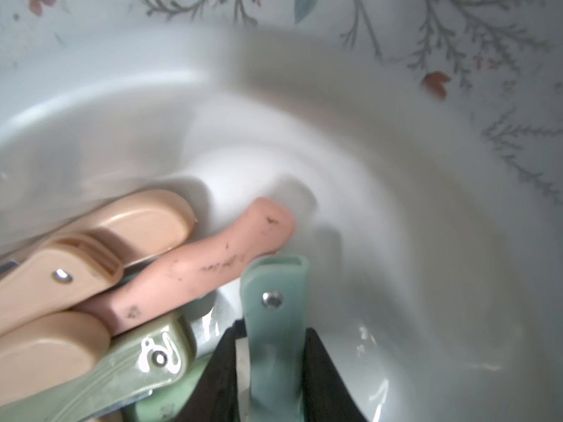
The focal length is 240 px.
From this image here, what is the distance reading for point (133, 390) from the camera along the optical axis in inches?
3.30

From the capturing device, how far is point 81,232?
2.85 inches

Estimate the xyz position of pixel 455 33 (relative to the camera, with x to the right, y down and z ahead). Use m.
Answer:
(0.059, -0.056, 0.082)

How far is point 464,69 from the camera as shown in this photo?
0.085 metres

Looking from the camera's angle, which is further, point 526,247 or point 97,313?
point 526,247

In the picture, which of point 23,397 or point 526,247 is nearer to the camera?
point 23,397

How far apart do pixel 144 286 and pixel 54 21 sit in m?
0.091

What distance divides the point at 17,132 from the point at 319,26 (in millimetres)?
116

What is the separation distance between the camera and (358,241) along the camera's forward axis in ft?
0.309

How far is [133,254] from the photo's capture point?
7.8 cm

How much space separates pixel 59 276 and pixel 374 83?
0.390 ft

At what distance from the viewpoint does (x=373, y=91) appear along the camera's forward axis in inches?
3.36

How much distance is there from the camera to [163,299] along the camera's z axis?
0.254 ft

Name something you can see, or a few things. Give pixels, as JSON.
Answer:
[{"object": "storage box", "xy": [420, 237]}, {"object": "mint fruit knife", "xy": [273, 285]}]

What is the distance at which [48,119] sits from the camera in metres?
0.083

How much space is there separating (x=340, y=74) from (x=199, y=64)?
1.96 inches

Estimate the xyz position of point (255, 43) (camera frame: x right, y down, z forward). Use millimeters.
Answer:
(-9, -54, 81)
